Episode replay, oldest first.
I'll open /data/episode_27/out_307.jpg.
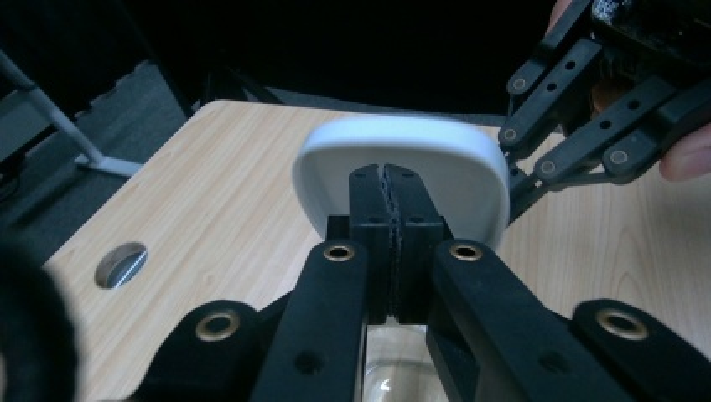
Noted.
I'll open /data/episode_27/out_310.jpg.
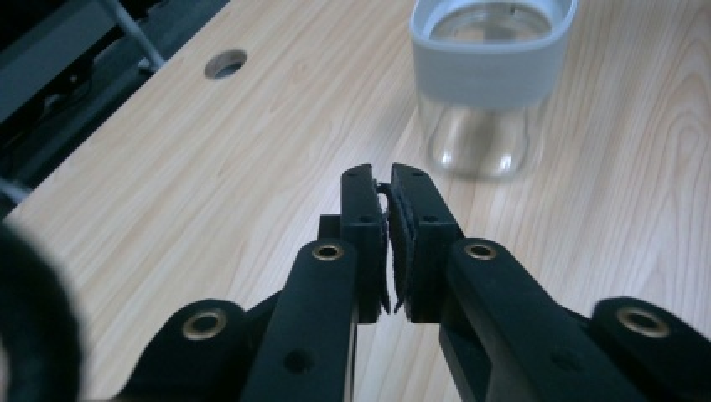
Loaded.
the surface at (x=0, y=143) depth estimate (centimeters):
155.9
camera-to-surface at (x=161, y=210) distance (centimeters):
29.5
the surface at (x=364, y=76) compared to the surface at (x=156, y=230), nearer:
surface at (x=156, y=230)
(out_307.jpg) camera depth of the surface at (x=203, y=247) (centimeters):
33.1
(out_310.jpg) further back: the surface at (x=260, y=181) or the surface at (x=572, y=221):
surface at (x=260, y=181)
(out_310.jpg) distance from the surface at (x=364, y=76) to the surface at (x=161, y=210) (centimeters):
20.7
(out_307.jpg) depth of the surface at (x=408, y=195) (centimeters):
9.6
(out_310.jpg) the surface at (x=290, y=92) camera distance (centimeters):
33.9
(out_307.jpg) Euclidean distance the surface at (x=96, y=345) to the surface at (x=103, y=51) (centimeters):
215.7
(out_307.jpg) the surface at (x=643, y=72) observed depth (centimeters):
14.6
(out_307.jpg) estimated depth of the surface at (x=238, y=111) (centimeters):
46.8
